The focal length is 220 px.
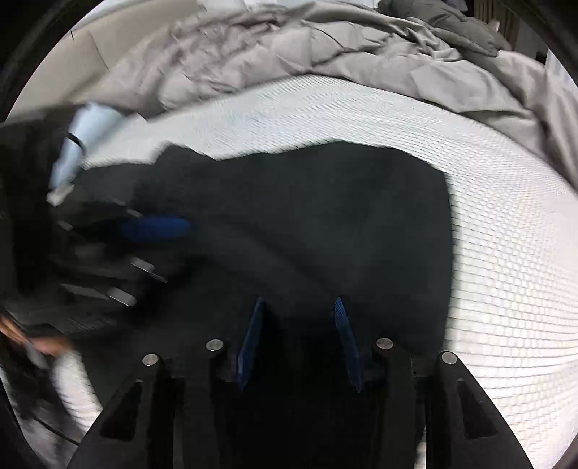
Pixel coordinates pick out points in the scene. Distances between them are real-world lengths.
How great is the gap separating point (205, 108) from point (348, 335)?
50.1cm

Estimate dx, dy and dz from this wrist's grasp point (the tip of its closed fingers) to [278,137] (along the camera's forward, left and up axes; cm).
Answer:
(12.6, 2.2, 16.9)

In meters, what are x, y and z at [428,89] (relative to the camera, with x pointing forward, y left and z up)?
(0.291, -0.256, 0.297)

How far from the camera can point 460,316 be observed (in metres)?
0.117

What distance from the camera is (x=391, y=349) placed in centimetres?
7.8

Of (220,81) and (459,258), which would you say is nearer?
(459,258)

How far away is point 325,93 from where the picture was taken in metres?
0.345

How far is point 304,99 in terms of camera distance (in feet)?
1.105

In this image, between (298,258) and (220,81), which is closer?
(298,258)

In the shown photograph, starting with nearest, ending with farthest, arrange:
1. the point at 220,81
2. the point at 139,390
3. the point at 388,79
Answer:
the point at 139,390
the point at 388,79
the point at 220,81

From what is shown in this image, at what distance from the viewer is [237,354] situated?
80 mm

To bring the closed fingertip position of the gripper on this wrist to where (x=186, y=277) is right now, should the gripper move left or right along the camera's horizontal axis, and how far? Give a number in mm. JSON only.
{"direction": "left", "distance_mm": 84}

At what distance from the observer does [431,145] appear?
22.6 centimetres

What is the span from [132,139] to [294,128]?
0.431 meters

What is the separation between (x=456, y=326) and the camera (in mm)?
114

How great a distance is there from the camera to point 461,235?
15.2cm

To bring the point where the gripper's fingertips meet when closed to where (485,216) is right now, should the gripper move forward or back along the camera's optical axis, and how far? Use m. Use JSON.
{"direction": "forward", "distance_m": 0.029}

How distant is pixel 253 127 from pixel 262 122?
0.68 inches

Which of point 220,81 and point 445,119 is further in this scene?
point 220,81

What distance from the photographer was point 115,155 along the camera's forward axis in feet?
1.170

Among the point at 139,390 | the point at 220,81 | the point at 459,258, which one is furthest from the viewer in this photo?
the point at 220,81

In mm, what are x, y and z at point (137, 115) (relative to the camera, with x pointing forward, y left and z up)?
(531, 550, 448)

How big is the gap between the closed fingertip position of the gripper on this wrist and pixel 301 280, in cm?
2.4

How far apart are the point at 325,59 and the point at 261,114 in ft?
0.872

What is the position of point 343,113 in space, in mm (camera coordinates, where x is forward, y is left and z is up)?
(288, -72, 196)

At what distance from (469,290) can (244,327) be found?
0.157 metres

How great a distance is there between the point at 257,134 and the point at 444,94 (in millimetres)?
360
